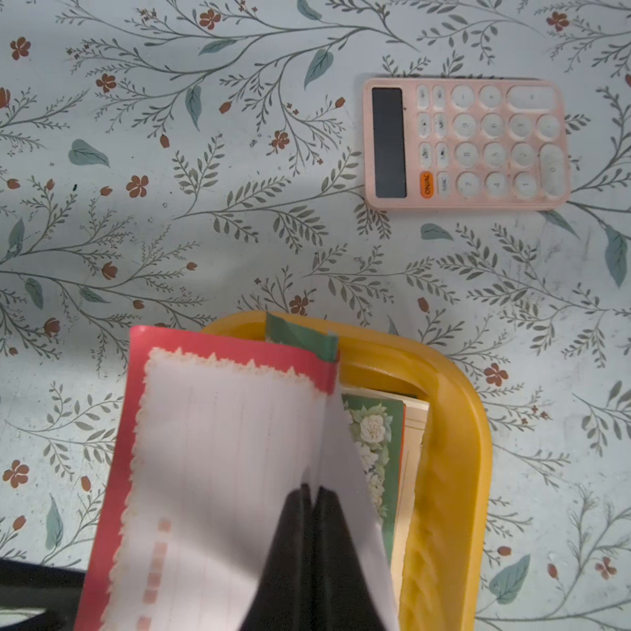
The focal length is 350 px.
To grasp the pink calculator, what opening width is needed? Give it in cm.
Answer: 8.7cm
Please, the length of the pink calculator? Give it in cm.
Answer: 14.1cm
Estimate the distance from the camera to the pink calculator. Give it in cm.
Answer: 24.4cm
